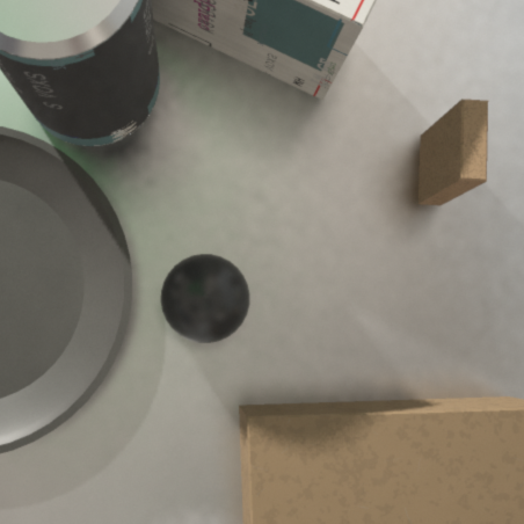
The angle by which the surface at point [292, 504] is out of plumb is 90°.
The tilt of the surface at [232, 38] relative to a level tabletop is 90°.
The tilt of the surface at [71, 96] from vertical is 0°.
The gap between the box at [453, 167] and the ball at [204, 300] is 3.7 in.
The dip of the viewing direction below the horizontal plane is 82°.
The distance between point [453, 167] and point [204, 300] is 4.6 in.
